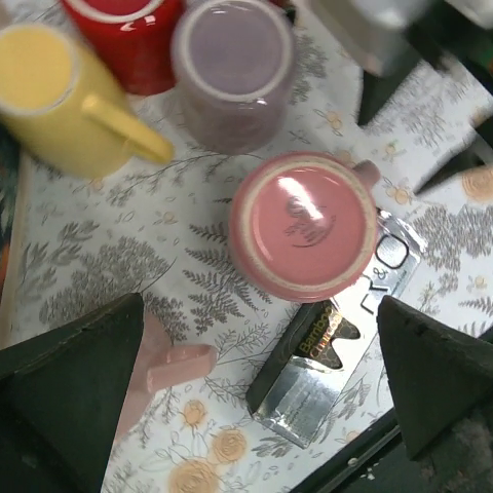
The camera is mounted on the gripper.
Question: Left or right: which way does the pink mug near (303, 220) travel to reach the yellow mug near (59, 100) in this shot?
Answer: left

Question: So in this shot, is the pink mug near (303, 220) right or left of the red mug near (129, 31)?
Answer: right

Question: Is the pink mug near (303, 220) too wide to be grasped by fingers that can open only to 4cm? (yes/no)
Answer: yes

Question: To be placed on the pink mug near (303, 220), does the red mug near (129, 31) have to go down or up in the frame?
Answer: down

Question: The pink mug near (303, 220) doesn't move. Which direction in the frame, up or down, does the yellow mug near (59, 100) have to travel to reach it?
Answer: down

